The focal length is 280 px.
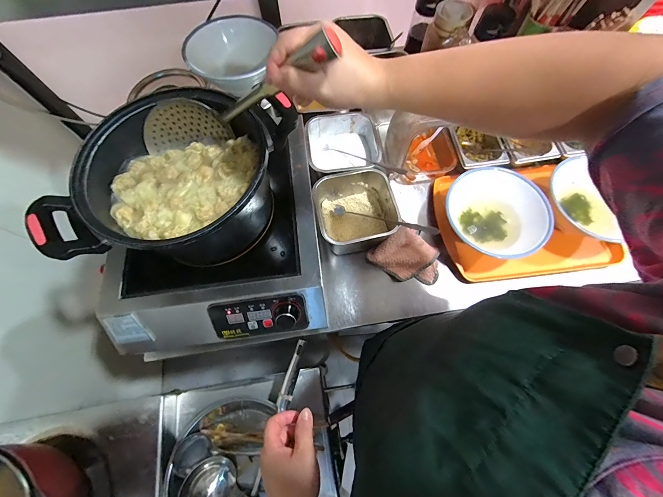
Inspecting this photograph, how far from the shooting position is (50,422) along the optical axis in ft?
1.664

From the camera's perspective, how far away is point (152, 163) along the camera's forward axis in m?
0.447

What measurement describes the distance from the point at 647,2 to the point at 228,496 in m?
1.267

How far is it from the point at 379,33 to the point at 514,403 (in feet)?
3.045

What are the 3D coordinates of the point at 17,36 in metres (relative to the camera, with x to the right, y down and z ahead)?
(-0.828, -0.560, 0.738)

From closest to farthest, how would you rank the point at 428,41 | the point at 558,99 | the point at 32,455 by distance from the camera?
the point at 558,99
the point at 32,455
the point at 428,41

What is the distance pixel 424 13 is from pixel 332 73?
64.4 centimetres

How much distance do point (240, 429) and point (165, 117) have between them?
56.6 cm

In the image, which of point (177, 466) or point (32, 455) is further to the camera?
point (177, 466)

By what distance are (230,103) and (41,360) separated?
2.889 ft

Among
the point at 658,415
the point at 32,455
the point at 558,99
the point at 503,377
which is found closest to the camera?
the point at 658,415

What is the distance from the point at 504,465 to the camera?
0.181 meters

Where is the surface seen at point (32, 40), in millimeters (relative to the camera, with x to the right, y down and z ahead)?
(-807, -562, 755)

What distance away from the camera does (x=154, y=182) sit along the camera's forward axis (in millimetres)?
431

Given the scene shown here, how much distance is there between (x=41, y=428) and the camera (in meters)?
0.498

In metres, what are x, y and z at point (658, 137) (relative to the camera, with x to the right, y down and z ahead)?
(0.223, -0.075, 0.191)

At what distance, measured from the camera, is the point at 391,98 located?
27.8 cm

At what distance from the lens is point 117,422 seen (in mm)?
504

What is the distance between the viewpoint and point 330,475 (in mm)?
510

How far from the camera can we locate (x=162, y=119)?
17.92 inches

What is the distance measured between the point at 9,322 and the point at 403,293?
3.151 feet

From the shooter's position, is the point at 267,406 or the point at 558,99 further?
the point at 267,406

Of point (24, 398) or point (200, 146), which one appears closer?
point (200, 146)
